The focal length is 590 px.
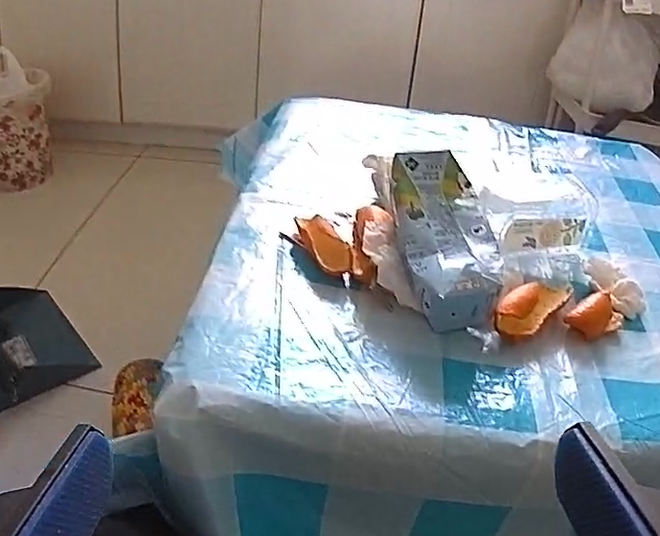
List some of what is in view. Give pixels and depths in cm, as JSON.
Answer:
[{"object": "floral waste basket", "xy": [10, 122], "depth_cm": 118.9}, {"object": "milk carton", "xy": [441, 242], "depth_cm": 37.8}, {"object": "blue-checked tablecloth", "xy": [526, 406], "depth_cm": 32.5}]

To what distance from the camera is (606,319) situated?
382mm

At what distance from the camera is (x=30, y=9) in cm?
127.8

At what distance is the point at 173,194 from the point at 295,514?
3.639 feet

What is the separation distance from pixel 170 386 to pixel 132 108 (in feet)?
4.261

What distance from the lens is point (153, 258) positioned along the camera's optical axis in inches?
44.59

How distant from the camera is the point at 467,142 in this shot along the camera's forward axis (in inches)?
25.08

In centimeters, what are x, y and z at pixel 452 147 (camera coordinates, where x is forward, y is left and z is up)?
(62.4, -13.4, 13.2)

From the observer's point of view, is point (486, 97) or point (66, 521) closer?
point (66, 521)

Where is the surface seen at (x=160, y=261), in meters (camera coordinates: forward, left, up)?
(1.122, 0.332, 0.013)

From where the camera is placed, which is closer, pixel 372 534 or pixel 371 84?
pixel 372 534

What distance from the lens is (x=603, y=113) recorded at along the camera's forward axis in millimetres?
1060

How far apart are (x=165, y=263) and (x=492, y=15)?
2.899 ft

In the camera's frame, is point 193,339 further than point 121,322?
No

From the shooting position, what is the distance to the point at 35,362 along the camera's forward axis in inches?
33.44

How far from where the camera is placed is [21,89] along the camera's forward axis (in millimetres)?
1175

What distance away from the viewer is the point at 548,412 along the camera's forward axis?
12.68 inches

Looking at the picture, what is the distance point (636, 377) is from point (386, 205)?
9.65 inches
